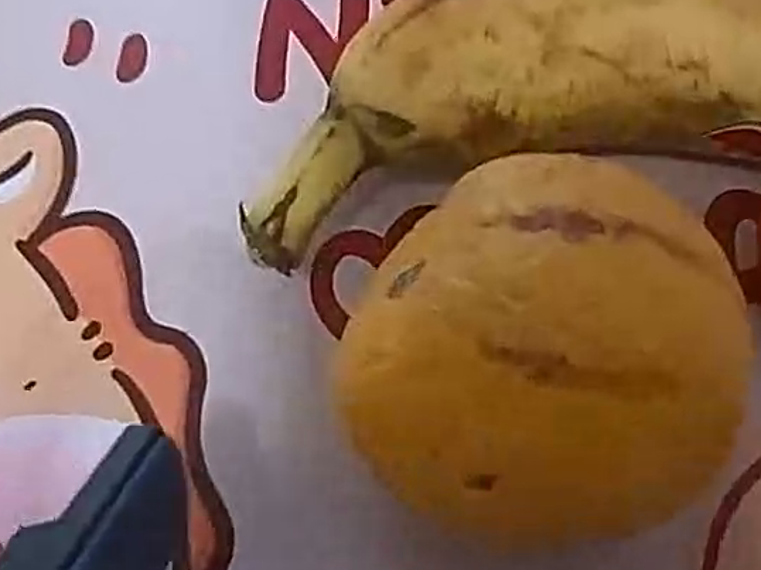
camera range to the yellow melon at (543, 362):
9.2 cm
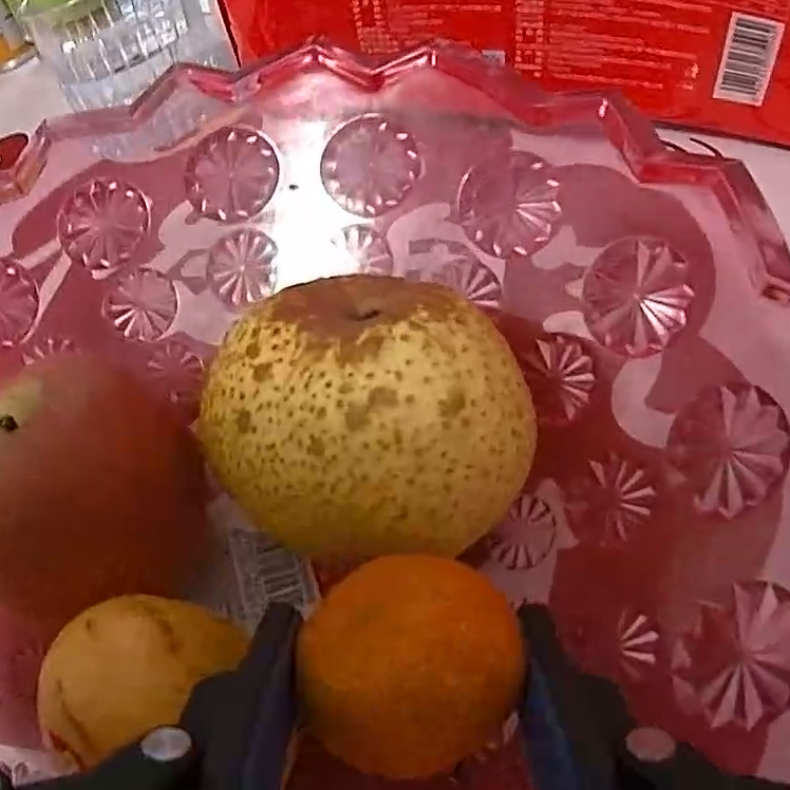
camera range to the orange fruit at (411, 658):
9.4 cm
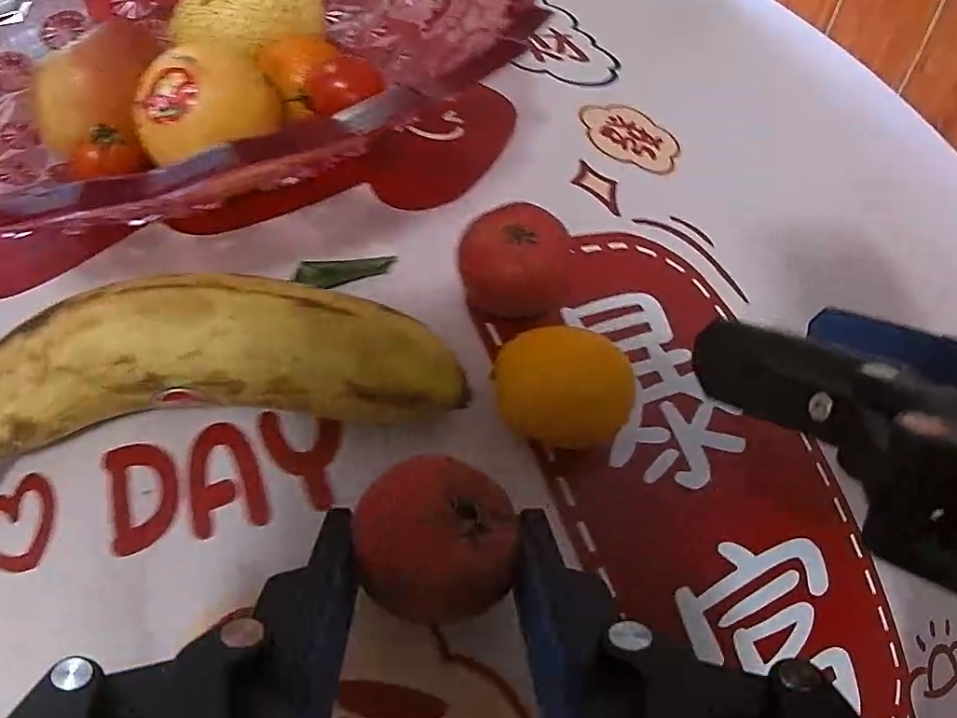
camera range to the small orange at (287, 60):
19.4 cm
